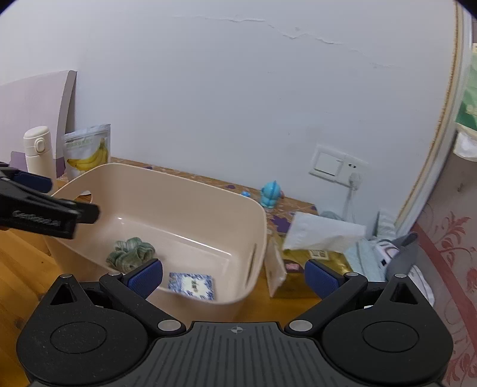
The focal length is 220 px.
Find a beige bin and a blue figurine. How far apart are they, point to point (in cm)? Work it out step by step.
Beige bin: at (201, 229), depth ≈ 38.5 cm
Blue figurine: at (270, 191), depth ≈ 53.9 cm
Difference in the image plane ≈ 16.5 cm
Depth difference = 53.9 - 38.5 = 15.4 cm
Straight-line distance = √(difference in the image plane² + depth difference²) = √(16.5² + 15.4²) = 22.6 cm
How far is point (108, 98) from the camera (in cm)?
52.9
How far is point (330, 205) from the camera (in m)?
0.655
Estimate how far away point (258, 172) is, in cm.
62.3
